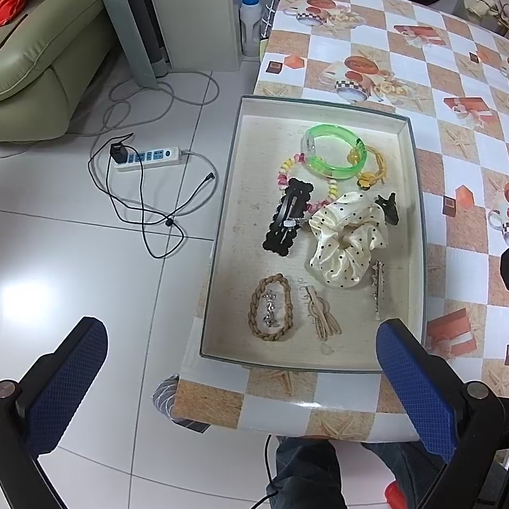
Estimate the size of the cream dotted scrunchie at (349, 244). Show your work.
Physical size ~ 9.3 cm
Edge pixels: (346, 193), (347, 288)
Size in the image = sqrt((347 - 346)**2 + (288 - 193)**2) = 95 px
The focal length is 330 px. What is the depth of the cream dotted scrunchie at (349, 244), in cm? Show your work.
Depth = focal length * physical size / size in the image = 330 * 9.3 / 95 = 32.3 cm
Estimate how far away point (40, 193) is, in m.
1.039
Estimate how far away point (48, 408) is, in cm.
6.4
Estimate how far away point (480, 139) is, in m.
0.375
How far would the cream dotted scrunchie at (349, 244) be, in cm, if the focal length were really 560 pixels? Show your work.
Depth = focal length * physical size / size in the image = 560 * 9.3 / 95 = 54.8 cm
